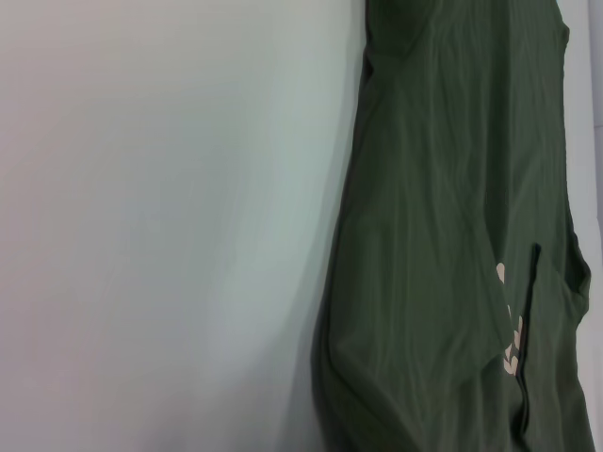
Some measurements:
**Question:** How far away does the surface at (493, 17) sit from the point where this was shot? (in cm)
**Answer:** 43.7

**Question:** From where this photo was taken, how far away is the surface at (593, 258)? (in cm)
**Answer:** 80.5

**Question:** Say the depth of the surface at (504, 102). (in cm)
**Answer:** 42.1

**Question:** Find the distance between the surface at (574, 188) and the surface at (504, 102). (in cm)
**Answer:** 37.3

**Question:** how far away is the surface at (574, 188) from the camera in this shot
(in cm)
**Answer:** 73.3

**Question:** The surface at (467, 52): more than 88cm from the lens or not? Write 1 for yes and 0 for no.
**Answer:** 0

